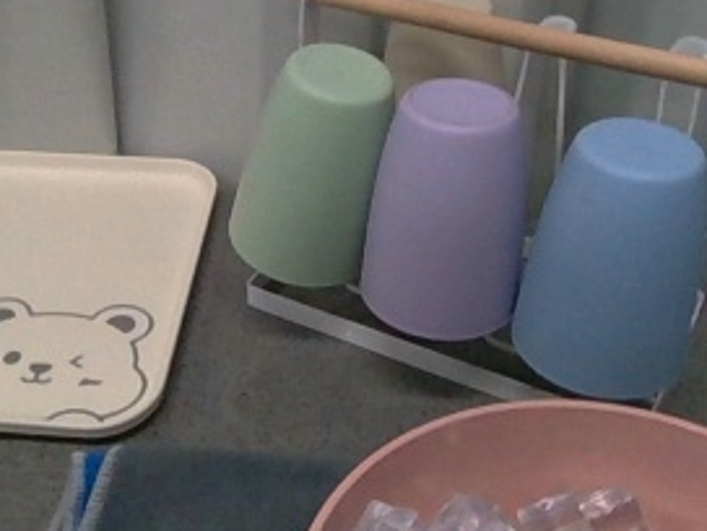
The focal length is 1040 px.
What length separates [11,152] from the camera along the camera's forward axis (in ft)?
2.320

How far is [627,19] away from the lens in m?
0.675

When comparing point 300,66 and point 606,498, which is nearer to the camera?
point 606,498

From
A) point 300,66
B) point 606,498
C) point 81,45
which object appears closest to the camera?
point 606,498

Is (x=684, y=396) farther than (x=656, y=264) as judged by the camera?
Yes

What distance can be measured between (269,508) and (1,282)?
245 mm

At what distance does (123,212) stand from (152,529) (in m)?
0.283

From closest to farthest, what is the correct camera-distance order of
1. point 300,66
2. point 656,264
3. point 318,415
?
1. point 656,264
2. point 300,66
3. point 318,415

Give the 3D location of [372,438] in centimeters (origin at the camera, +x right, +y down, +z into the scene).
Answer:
(0.9, 8.4, 51.6)

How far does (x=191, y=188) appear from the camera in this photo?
698 millimetres

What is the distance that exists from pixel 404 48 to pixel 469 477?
26.8 centimetres

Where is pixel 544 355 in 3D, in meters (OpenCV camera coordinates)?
(0.084, 0.040, 0.476)

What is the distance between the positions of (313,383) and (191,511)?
119 mm

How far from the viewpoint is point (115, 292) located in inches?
23.53

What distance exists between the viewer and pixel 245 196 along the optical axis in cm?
52.7

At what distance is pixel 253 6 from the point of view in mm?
631

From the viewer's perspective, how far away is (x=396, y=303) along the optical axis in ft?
1.625

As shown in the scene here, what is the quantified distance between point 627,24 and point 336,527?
0.447 m

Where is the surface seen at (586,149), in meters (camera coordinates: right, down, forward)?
(0.096, -0.048, 0.439)

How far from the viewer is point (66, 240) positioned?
0.639 m

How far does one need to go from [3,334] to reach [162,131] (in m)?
0.206

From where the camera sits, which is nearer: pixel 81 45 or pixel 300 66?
pixel 300 66

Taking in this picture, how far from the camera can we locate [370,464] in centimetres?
36.1
